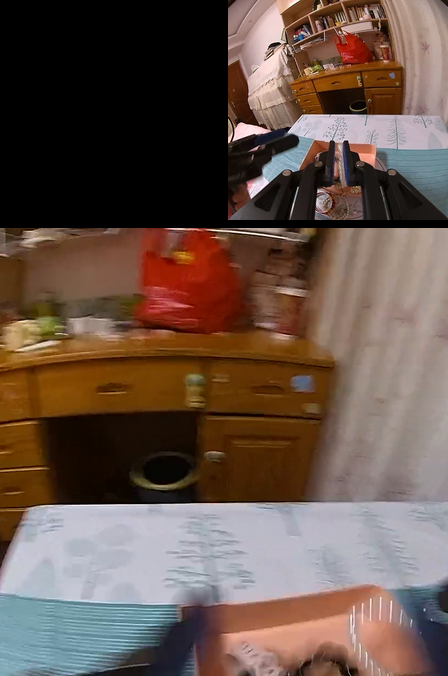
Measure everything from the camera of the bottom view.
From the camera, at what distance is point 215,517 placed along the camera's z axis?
398 millimetres

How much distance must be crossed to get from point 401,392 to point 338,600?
466mm

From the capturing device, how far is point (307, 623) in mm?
269

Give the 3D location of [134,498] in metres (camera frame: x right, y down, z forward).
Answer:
(-0.358, 0.173, 1.298)

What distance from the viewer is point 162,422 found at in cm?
128.3

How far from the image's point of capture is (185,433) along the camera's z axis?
52.09 inches

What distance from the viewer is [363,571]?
0.326 meters

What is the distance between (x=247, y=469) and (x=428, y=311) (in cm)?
66.8

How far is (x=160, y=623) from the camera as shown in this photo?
0.272m

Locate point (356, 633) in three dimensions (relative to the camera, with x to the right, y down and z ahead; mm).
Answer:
(116, 165, 257)

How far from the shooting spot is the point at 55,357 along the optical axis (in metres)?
0.798

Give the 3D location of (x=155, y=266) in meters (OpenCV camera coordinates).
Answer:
(-0.225, -0.540, 0.863)

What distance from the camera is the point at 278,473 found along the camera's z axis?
3.361 feet

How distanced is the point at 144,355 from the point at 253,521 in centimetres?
59.7

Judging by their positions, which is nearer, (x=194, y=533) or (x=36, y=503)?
(x=194, y=533)

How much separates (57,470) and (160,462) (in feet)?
1.358

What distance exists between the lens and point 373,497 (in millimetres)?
682

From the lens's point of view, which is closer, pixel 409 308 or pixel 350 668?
pixel 350 668

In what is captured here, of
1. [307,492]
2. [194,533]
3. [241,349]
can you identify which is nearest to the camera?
[194,533]

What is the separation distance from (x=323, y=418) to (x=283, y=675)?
81.4 cm

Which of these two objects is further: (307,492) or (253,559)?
(307,492)

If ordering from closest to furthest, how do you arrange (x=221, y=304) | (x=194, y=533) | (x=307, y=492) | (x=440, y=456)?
1. (x=194, y=533)
2. (x=440, y=456)
3. (x=221, y=304)
4. (x=307, y=492)

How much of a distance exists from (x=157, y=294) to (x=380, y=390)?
0.672 m
